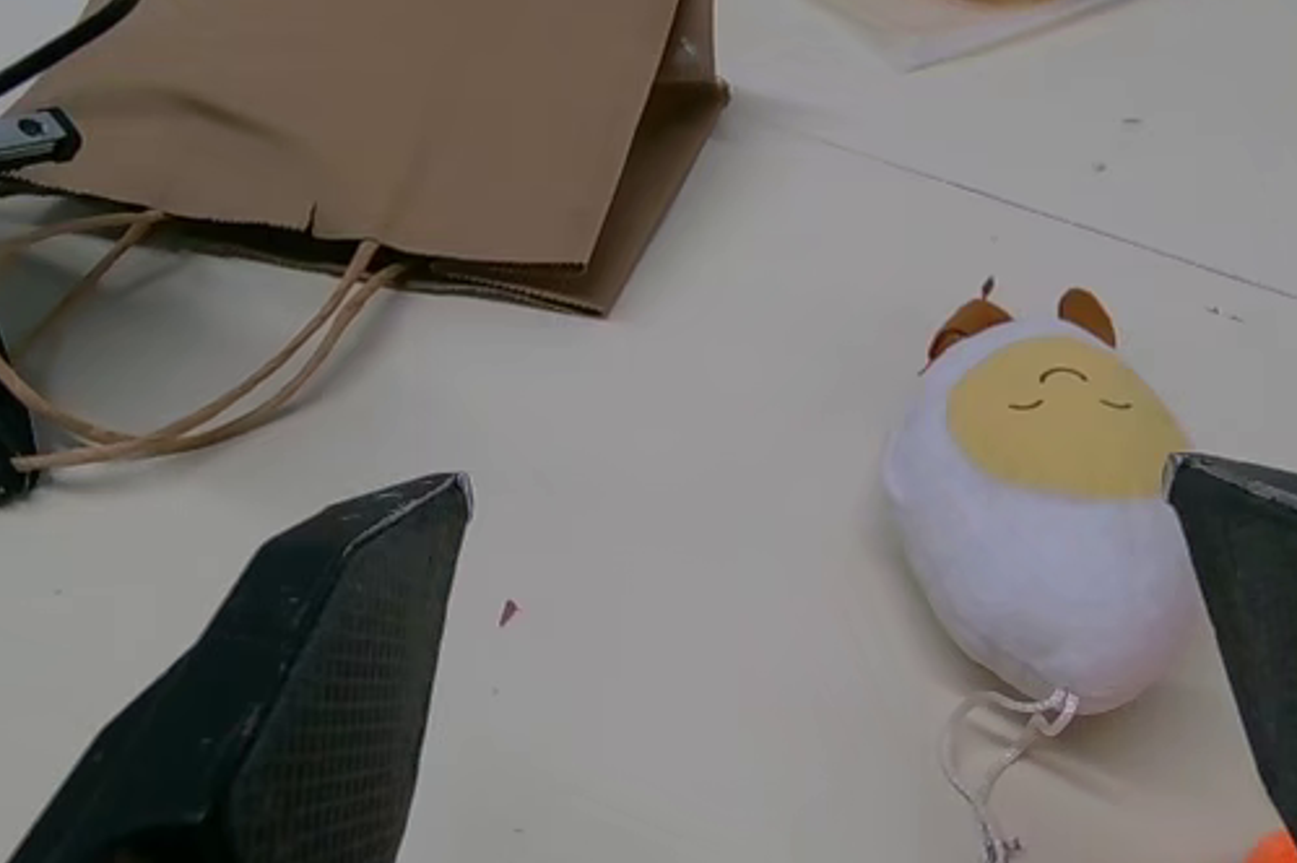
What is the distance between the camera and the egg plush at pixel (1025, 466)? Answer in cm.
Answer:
19.4 centimeters.
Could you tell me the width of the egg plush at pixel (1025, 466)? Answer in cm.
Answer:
5.9 centimeters.
